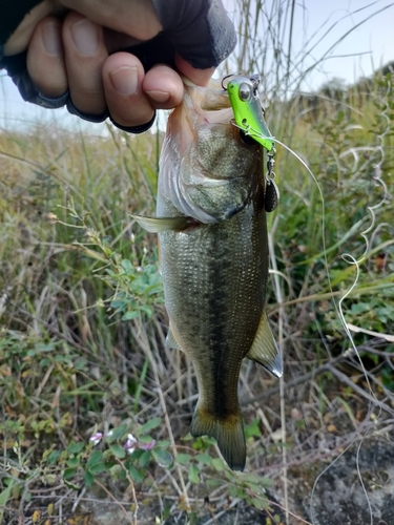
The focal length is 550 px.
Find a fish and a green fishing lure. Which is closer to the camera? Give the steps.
Fish: at (215, 256), depth ≈ 29.7 cm
Green fishing lure: at (254, 126), depth ≈ 26.6 cm
Compare the depths: 26.6 < 29.7
Closer: green fishing lure
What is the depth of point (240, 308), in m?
0.305
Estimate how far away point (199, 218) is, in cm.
29.4
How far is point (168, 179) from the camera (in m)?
0.295
